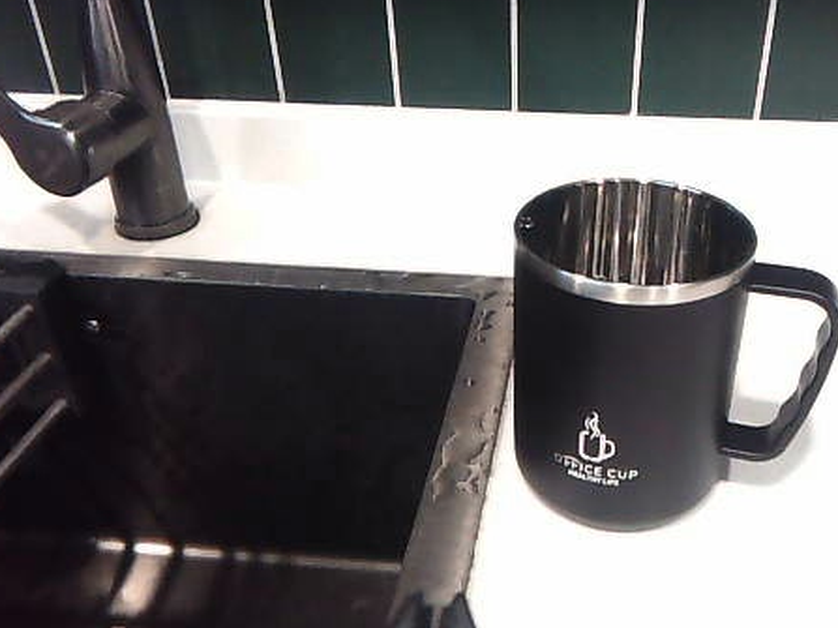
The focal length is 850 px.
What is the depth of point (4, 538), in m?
0.58
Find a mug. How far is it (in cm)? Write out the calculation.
Position in the image: (625, 254)
Edge pixels: (675, 517), (679, 189)
Apparent size = √((679 − 675)² + (517 − 189)²) = 328 px
Physical size ≈ 12.3 cm
Distance = focal length × physical size ÷ apparent size = 850 × 12.3 ÷ 328 = 31.9 cm
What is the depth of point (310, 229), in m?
0.53
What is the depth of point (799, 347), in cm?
42.5
